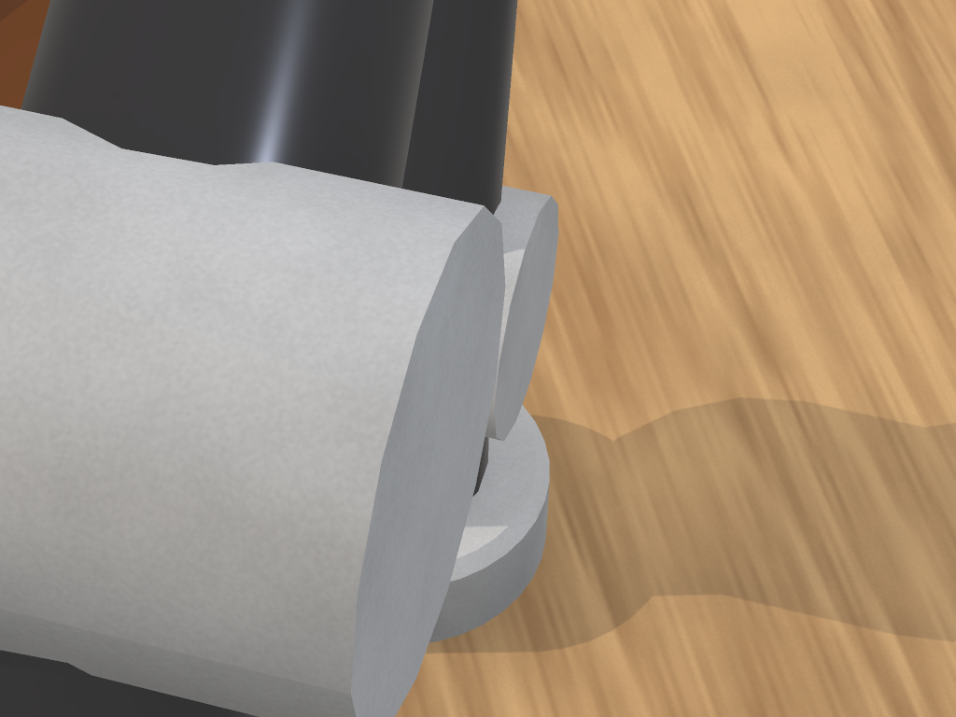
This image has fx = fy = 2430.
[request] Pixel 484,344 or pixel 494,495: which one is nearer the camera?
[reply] Pixel 484,344
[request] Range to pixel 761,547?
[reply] 72.8 centimetres
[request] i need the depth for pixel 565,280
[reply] 80.1 centimetres
